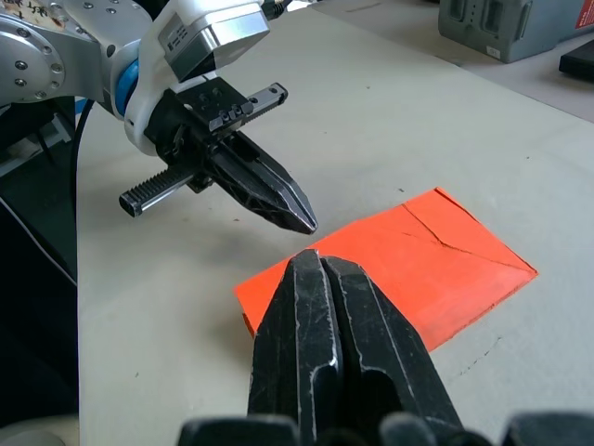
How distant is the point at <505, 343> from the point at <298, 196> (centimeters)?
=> 12.3 centimeters.
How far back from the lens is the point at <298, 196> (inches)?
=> 8.0 inches.
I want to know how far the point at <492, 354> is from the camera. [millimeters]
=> 159 millimeters.
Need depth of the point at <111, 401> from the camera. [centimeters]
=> 17.5 centimeters.
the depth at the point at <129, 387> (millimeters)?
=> 179 millimeters.
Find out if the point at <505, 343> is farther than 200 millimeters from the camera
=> No.
